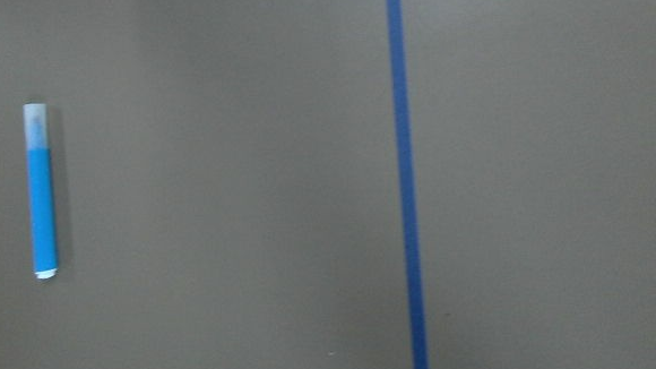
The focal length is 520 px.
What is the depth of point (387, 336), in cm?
36.6
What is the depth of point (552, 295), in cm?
35.0
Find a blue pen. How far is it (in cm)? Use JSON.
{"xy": [34, 112], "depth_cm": 40.4}
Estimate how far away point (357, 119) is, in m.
0.375
